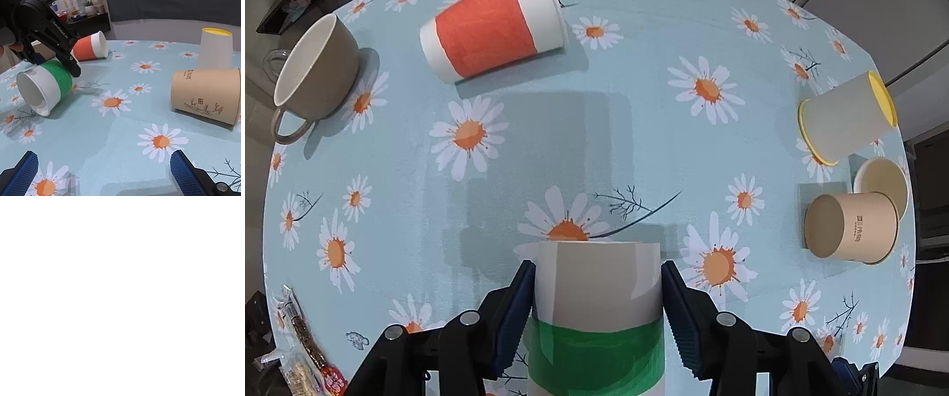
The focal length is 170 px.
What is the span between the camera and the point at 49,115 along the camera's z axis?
0.799 feet

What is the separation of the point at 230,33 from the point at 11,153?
1.223 ft

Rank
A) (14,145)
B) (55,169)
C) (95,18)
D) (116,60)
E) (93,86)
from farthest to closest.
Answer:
(95,18), (116,60), (93,86), (14,145), (55,169)

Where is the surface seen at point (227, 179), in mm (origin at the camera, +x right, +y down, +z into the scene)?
(107, 75, 122)

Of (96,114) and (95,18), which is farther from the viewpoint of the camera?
(95,18)

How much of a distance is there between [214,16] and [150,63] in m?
0.73

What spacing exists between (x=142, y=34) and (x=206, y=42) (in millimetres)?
887

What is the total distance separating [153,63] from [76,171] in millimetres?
280

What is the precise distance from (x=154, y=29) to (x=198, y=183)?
1054 mm

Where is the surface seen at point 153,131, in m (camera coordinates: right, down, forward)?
(0.039, 0.039, 0.190)

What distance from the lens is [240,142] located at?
15.3 cm

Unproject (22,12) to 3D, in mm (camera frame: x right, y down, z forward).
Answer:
(-105, -97, 142)

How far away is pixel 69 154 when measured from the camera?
17.4 centimetres

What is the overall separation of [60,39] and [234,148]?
0.778 feet

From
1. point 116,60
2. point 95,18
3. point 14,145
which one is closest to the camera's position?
point 14,145

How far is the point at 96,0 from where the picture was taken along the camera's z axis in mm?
1049

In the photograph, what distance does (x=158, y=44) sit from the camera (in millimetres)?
480

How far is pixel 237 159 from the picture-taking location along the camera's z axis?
0.447 ft

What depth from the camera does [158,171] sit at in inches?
5.73

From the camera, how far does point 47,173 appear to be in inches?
6.05

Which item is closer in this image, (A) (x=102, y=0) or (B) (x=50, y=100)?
(B) (x=50, y=100)

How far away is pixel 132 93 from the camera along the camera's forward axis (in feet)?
0.87

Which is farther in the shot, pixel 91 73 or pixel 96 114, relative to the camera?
pixel 91 73
